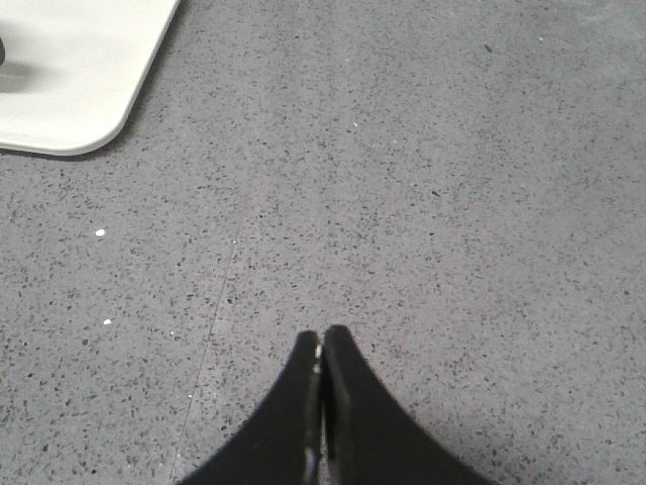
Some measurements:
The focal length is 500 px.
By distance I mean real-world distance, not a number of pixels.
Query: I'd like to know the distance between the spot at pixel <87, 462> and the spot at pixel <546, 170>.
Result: roughly 0.326 meters
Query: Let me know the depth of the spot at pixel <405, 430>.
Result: roughly 0.073 meters
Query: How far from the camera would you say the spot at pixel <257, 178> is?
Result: roughly 0.327 meters
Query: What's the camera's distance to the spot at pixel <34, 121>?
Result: roughly 0.338 meters
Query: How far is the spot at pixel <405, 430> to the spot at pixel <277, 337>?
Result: roughly 0.199 meters
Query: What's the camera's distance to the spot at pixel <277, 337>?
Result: roughly 0.266 meters
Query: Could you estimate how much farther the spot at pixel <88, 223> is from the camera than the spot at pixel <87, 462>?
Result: roughly 0.071 meters
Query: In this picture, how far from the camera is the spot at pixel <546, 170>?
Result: roughly 0.351 meters
